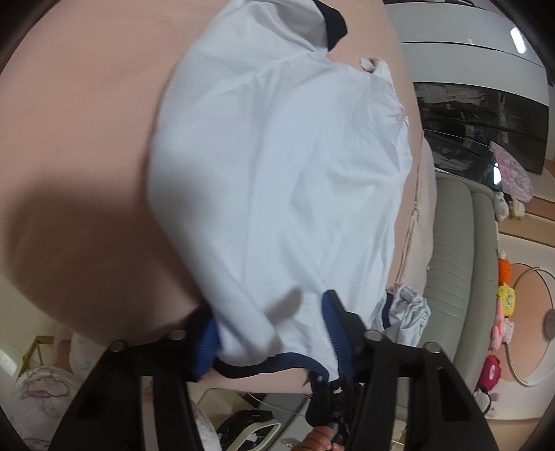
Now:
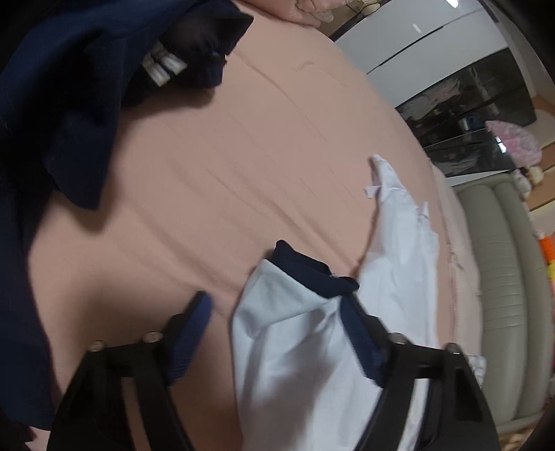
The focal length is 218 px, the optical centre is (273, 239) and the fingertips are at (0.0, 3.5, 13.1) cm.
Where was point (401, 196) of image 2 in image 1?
[391, 89]
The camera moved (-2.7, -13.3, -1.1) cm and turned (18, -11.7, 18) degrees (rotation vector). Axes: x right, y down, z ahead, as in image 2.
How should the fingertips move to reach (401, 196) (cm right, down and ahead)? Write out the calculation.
Same point in image 1: (391, 89)
Lens distortion: too large to triangulate
Depth ≈ 27.0 cm
Right of the camera ≈ 18.4 cm
Down from the camera ≈ -6.2 cm
Offset = (right, down, depth) − fingertips = (18.4, -6.2, 27.0) − (0.0, 3.5, 13.1) = (18.4, -9.7, 13.9) cm
Between the fingers? no
